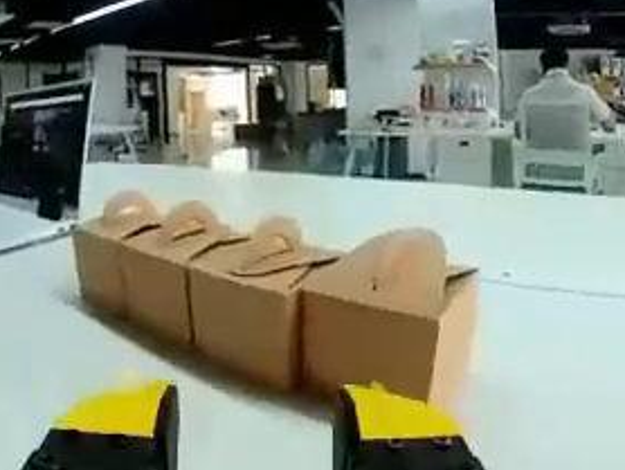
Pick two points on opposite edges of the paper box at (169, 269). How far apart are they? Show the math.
Real span ~ 12.7 cm
Opposite edges: (142, 326), (202, 205)
Span in the image = sqrt((202 - 142)**2 + (326 - 205)**2) = 135 px
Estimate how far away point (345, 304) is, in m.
0.281
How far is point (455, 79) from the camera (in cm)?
374.1
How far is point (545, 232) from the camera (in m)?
0.643
